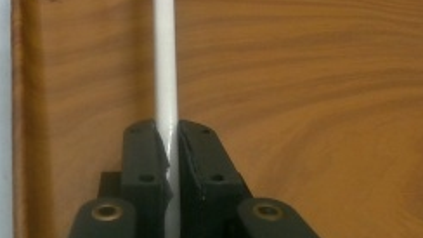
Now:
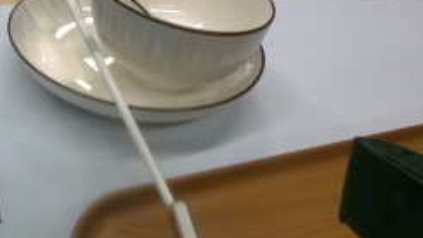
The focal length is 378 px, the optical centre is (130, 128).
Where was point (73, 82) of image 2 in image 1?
out of view
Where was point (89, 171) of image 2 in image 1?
out of view
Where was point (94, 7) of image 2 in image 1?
out of view
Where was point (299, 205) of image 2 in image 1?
out of view
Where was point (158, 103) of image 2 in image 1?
out of view
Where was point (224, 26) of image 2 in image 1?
out of view
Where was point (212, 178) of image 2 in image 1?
out of view
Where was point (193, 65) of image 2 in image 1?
out of view
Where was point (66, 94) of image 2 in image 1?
out of view
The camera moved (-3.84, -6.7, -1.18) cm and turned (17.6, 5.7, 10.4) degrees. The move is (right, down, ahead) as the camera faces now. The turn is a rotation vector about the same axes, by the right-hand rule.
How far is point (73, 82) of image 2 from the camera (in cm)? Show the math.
Same point in image 1: out of view, so can't triangulate
Estimated depth ≈ 25.8 cm
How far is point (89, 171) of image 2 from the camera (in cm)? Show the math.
Same point in image 1: out of view, so can't triangulate
Estimated depth ≈ 20.8 cm
